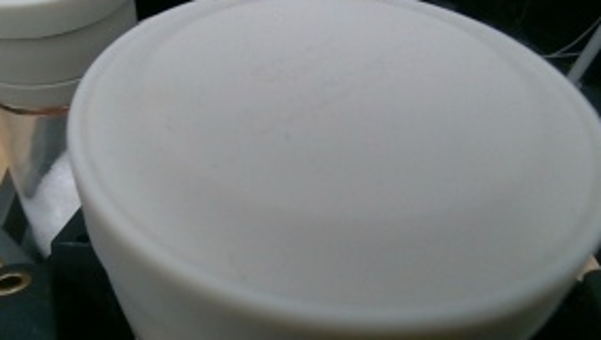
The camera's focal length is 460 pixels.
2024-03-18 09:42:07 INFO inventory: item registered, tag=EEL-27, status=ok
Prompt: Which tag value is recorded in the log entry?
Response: EEL-27

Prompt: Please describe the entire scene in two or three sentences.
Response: A smooth, round, white lid-like object fills most of the view and is seen from above at an angle. To its left stands a transparent container with a white, grooved top and white material inside. Dark objects surround them, including a black piece with a brass-coloured ring at the lower left.

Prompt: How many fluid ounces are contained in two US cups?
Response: 16 US fluid ounces

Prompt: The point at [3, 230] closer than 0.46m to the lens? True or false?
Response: True

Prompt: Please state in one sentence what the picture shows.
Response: The picture shows a close view of a large, round, white lid-like object, with part of a clear container with a white top behind it on the left.

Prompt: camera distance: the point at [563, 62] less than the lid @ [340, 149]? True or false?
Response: False

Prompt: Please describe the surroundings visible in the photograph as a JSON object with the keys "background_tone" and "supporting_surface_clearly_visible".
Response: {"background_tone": "mostly dark", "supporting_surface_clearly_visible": false}

